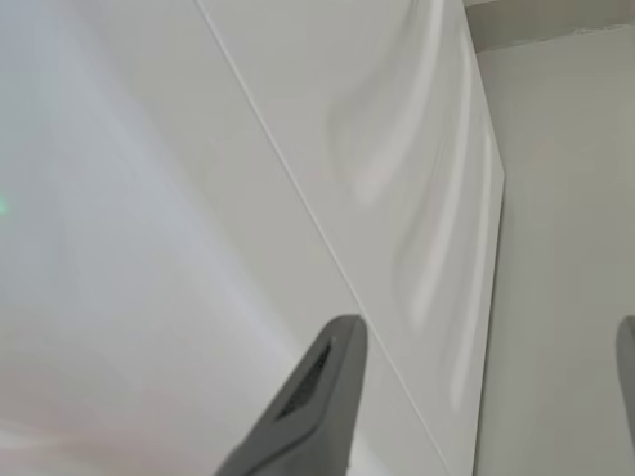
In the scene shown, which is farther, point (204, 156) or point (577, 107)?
point (577, 107)

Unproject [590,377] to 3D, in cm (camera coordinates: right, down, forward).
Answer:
(23.8, 12.3, 51.5)

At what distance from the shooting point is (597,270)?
0.603 meters

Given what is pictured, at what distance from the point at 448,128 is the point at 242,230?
33.0 centimetres

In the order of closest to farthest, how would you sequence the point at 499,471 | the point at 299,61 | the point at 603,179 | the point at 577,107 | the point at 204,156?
the point at 204,156 < the point at 299,61 < the point at 499,471 < the point at 603,179 < the point at 577,107

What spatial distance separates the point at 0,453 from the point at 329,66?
0.291 meters

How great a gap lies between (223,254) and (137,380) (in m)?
0.105

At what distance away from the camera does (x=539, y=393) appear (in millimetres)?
525

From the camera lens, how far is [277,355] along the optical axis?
273 mm

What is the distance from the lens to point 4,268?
27.0cm

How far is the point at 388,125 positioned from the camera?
1.300 feet

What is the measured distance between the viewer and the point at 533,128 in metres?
0.832

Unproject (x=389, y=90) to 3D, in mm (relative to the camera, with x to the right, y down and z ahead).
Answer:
(46, -93, 404)

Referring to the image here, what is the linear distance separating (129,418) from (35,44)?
0.203m

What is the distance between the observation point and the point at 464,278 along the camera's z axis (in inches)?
20.71

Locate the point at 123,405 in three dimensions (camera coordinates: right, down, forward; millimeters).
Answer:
(-92, 82, 329)

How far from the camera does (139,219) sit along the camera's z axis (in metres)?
0.233

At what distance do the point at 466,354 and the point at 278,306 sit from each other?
0.952 feet

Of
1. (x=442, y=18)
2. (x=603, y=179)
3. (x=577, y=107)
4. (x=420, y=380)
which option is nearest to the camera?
(x=420, y=380)

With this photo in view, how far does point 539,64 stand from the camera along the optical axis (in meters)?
0.958

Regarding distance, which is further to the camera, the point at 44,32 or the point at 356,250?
the point at 356,250

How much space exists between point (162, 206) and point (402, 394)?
199mm

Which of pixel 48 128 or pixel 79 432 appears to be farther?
pixel 79 432
